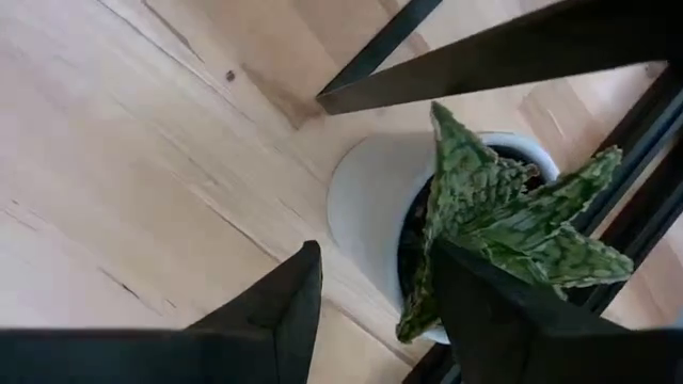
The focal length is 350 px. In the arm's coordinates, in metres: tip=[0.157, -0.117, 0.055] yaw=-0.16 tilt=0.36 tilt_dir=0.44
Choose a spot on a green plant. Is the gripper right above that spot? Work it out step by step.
Green plant: pixel (502, 225)
Spot straight below the gripper: (344, 225)
Gap right in the image ≈ 0.037 m
Gap up in the image ≈ 0.009 m
Image right, in the arm's axes = (cos(yaw), sin(yaw)) = (cos(-0.16), sin(-0.16)) = (0.987, -0.159)
Image up, in the arm's axes = (-sin(yaw), cos(yaw)) = (0.159, 0.987)
Move = gap right × image right + gap up × image up = 0.037 × (0.987, -0.159) + 0.009 × (0.159, 0.987) = (0.038, 0.003) m
New position = tip + move = (0.157, -0.117) + (0.038, 0.003) = (0.195, -0.114) m
Length of the move = √(0.038² + 0.003²) = 0.038 m
Lined up (within 0.02 m)? 0.038 ≥ 0.02, so no
